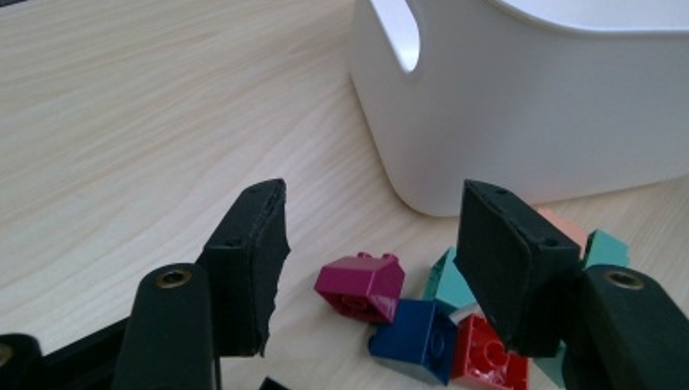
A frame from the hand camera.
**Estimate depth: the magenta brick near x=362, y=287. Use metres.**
0.184 m, roughly.

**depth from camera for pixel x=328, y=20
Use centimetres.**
35.1 cm from the camera.

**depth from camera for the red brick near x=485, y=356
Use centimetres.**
19.1 cm.

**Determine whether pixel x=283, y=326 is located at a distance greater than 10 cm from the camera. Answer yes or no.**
yes

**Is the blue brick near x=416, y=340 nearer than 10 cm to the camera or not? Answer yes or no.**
no

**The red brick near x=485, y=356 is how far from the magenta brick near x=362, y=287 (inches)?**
Around 2.8 in.

